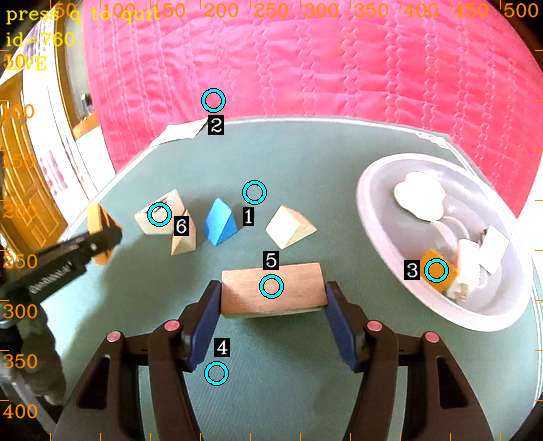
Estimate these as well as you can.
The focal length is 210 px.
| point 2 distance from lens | 45.8 cm |
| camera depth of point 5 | 11.7 cm |
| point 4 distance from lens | 11.1 cm |
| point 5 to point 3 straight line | 11.7 cm |
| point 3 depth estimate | 11.3 cm |
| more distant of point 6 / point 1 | point 1 |
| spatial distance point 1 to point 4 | 19.3 cm |
